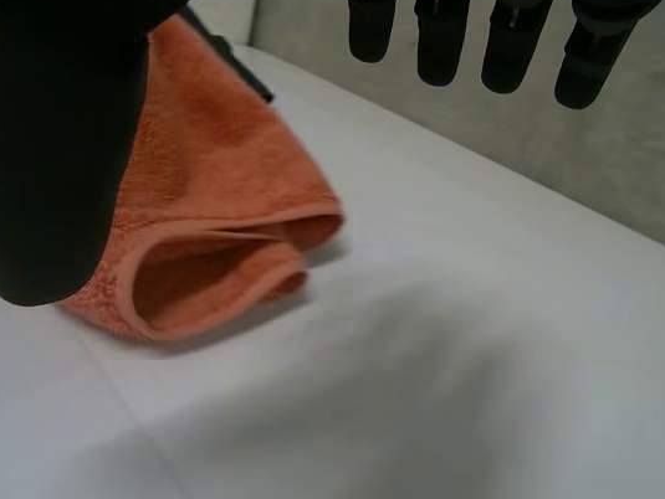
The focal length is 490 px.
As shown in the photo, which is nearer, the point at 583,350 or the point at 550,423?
the point at 550,423

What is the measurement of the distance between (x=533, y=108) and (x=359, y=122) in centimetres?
21.0

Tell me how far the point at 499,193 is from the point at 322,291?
31.3 centimetres

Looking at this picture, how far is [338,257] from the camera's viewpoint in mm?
279

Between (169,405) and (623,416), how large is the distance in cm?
19.6

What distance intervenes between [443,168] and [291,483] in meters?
0.42

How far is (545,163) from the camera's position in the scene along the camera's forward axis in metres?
0.58

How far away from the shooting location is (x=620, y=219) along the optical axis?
533mm

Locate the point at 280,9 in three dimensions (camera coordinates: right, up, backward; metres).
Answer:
(-0.090, 0.416, -0.851)

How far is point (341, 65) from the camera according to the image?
0.78 meters

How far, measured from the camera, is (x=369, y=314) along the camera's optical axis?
0.24 m

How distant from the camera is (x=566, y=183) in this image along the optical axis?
0.57 m

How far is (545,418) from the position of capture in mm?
201

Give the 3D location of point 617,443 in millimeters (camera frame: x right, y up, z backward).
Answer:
(120, -82, -199)

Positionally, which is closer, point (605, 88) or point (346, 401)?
point (346, 401)

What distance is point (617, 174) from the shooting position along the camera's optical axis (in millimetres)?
530

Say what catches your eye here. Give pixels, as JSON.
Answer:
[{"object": "towel", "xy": [205, 211]}]

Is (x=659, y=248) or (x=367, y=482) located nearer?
(x=367, y=482)
